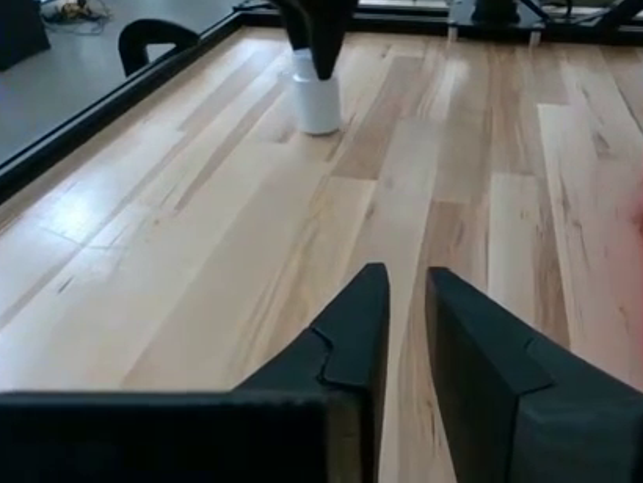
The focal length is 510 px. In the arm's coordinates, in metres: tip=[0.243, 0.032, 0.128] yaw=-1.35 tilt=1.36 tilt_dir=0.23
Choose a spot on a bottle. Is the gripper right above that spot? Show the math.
Bottle: at (317, 98)
Where the gripper would land: below the picture
Error right in the picture ≈ -0.057 m
Error up in the picture ≈ 0.349 m
Picture right, in the arm's axes = (cos(yaw), sin(yaw)) = (cos(-1.35), sin(-1.35)) = (0.219, -0.976)
Picture up, in the arm's axes = (-sin(yaw), cos(yaw)) = (0.976, 0.219)
Move = error right × picture right + error up × picture up = -0.057 × (0.219, -0.976) + 0.349 × (0.976, 0.219) = (0.328, 0.132) m
New position = tip + move = (0.243, 0.032) + (0.328, 0.132) = (0.571, 0.164) m
Distance to move = √(0.328² + 0.132²) = 0.354 m
Lined up (within 0.02 m)? 0.354 ≥ 0.02, so no
